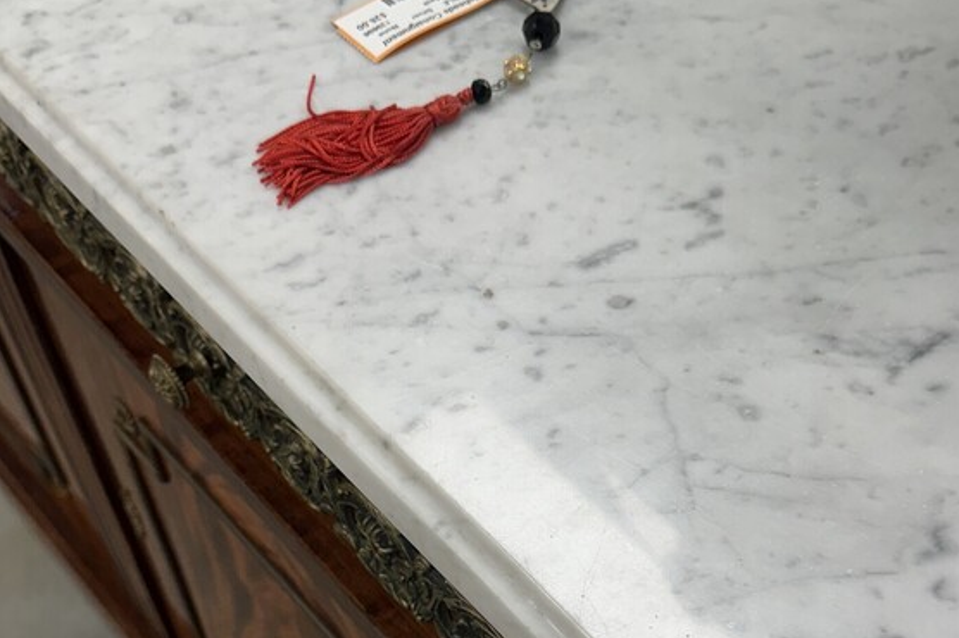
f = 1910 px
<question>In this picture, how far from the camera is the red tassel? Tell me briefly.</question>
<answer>Looks like 666 millimeters.</answer>
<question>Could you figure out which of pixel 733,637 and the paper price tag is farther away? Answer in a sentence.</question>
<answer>It would be the paper price tag.</answer>
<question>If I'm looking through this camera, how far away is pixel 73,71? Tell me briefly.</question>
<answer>700 millimeters or so.</answer>
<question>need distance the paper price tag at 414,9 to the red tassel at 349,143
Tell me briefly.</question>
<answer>Straight line: 73 millimeters.</answer>
